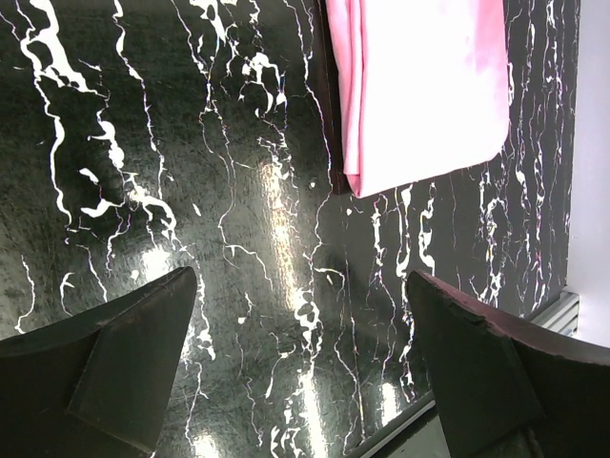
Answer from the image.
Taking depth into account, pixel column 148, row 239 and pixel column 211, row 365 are 4.4 inches apart.
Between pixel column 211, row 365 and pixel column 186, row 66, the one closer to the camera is pixel column 186, row 66.
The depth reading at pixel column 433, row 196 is 16.3 inches.
